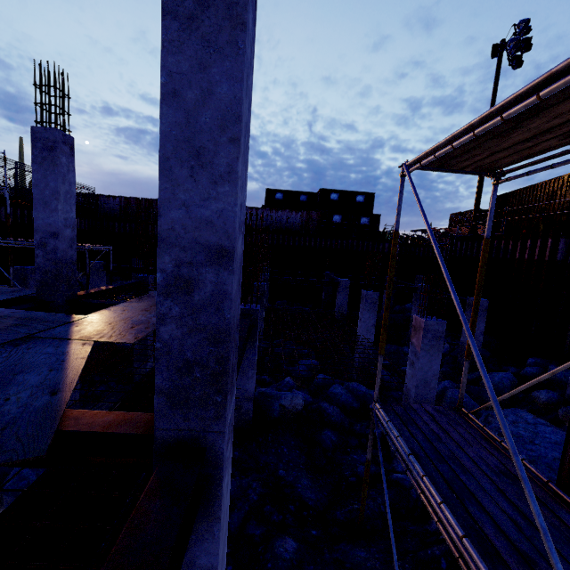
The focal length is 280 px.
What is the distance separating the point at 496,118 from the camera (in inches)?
99.7

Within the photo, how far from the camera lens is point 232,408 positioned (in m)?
2.81

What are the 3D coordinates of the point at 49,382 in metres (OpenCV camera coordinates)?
(-2.71, 1.12, 3.28)

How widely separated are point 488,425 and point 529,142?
7.18 metres

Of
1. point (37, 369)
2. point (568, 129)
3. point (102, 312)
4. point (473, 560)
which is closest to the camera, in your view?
point (473, 560)

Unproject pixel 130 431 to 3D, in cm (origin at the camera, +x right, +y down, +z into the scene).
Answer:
(-140, 133, 259)

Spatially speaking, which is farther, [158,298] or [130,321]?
[130,321]

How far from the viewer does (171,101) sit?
6.89 feet

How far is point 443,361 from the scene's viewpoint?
49.1 ft

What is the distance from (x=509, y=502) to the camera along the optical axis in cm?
308

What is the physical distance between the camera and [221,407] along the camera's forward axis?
2.42 m

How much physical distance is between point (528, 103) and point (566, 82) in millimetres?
292

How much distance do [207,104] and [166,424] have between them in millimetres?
2576

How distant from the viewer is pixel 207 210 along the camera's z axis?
2207 mm

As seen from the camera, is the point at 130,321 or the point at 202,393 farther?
the point at 130,321

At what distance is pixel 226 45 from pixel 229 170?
34.0 inches

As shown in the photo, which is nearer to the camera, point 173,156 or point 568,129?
point 173,156

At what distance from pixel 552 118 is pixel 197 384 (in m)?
4.14

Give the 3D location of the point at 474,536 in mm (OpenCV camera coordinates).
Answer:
(1787, 2376, 2691)

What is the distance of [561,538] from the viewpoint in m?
2.72

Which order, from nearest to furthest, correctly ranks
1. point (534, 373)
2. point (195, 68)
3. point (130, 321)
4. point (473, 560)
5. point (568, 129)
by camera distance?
point (195, 68) < point (473, 560) < point (568, 129) < point (130, 321) < point (534, 373)

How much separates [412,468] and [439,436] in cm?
90

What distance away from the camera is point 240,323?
6.43 metres
